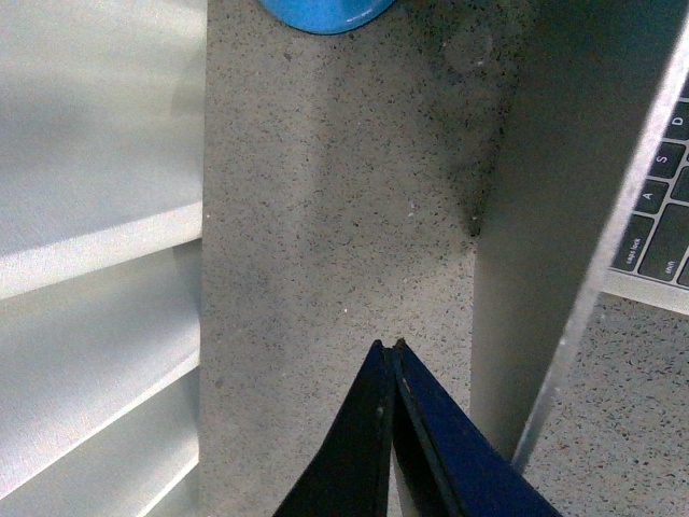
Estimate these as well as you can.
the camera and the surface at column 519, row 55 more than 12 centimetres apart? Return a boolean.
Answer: True
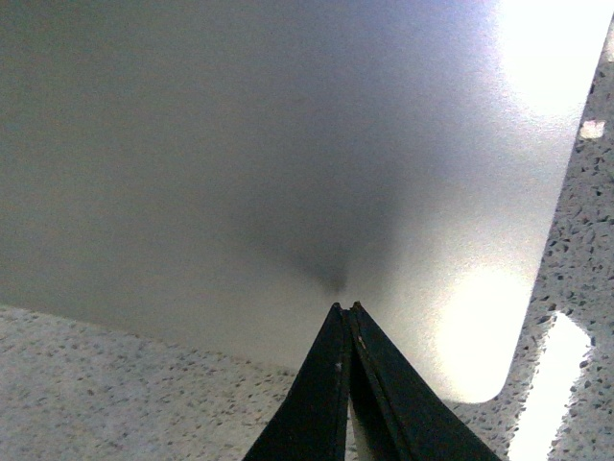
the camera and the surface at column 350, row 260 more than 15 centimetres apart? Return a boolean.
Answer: False
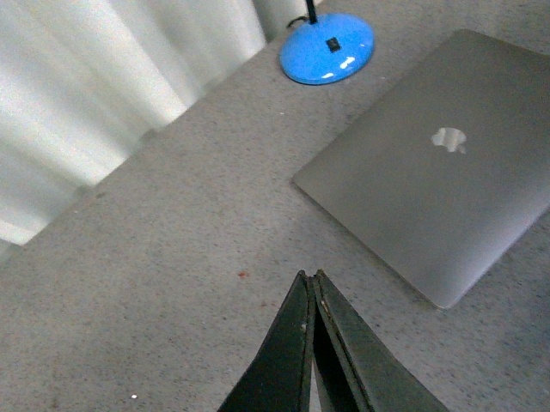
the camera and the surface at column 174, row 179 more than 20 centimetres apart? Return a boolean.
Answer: True
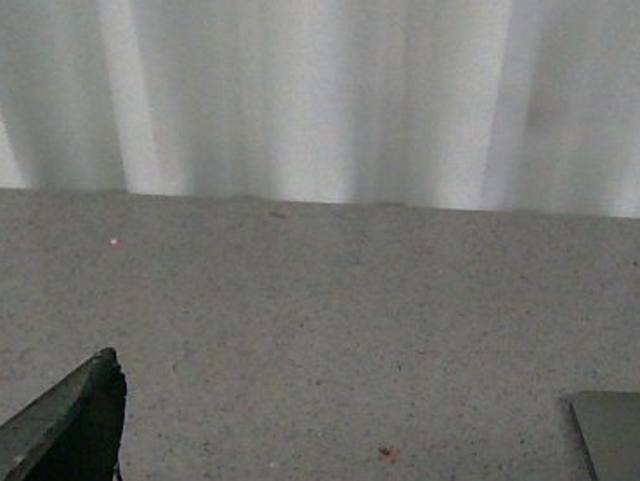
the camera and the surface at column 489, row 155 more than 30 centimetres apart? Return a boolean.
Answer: True
